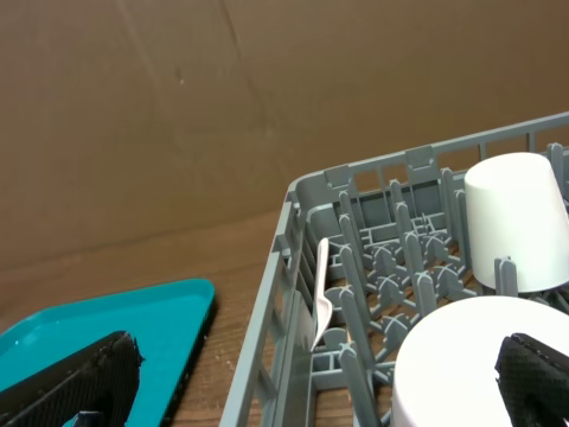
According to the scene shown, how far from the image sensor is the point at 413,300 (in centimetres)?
35.1

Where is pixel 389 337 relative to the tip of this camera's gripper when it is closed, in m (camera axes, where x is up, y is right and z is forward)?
(-0.063, 0.075, 0.202)

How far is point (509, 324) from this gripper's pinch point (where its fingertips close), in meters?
0.14

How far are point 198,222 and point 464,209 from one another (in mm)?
492

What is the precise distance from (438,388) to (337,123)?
1.492 ft

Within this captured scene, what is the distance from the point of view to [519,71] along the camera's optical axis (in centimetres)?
49.7

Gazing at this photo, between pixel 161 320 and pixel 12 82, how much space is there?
462 millimetres

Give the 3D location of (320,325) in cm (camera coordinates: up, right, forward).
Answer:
(-9.8, 3.3, 33.7)

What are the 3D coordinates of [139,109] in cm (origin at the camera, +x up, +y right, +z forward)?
(16.1, -22.3, 61.7)

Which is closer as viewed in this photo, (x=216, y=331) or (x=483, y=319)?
(x=483, y=319)

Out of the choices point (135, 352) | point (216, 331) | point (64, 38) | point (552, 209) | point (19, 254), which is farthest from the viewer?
point (19, 254)

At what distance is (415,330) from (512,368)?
5.02 inches

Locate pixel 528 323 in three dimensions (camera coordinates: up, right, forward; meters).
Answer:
(-0.056, 0.123, 0.184)

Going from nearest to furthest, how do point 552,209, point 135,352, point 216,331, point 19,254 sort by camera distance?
point 135,352
point 552,209
point 216,331
point 19,254

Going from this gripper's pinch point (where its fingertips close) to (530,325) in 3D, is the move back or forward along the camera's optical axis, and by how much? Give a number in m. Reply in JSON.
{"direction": "forward", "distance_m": 0.088}

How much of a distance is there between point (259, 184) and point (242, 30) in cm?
23.1

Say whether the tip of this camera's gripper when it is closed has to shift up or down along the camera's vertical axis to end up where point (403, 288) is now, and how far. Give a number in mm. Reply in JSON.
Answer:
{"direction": "down", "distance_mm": 38}

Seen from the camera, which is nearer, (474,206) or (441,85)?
(474,206)

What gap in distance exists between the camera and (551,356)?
7.2 centimetres

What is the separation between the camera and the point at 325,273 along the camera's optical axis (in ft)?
1.31

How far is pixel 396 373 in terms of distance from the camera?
0.19 meters

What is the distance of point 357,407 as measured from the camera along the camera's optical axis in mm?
230

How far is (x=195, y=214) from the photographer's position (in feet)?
2.26

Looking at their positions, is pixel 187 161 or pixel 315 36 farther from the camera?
pixel 187 161

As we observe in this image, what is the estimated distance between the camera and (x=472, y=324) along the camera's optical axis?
0.645 feet

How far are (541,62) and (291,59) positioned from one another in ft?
1.12

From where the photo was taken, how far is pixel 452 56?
50.4 centimetres
